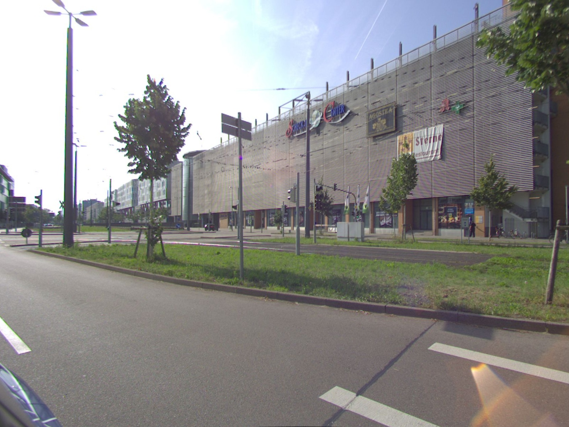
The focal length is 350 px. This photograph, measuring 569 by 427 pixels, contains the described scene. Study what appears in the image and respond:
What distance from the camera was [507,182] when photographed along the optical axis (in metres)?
29.3

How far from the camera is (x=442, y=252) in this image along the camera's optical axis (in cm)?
1685

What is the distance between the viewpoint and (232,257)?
1405 cm

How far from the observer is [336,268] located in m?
10.2

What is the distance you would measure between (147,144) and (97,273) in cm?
437

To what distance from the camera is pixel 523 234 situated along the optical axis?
35341mm

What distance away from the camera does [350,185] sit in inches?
2175

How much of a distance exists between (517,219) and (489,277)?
33786 millimetres

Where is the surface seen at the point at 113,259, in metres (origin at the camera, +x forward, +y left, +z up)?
(13.33, 6.25, -1.64)

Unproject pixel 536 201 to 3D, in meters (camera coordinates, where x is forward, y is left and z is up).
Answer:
(35.70, -26.24, 1.19)

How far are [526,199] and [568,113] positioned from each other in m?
36.4

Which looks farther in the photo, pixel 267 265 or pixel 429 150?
pixel 429 150

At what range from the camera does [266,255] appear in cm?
1516

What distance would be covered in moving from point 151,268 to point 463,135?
39.4 metres

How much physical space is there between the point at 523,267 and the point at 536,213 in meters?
32.7

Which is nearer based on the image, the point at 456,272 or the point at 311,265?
the point at 456,272

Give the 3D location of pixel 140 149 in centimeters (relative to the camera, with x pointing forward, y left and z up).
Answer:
(1204, 477, 207)

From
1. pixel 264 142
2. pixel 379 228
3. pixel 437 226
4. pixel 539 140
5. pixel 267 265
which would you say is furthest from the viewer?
pixel 264 142

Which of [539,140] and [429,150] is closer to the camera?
[539,140]

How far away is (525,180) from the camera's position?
1341 inches

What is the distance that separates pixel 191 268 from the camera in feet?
33.3

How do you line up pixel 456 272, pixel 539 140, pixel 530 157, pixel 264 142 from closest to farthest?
pixel 456 272, pixel 530 157, pixel 539 140, pixel 264 142

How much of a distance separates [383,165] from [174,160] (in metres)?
41.1
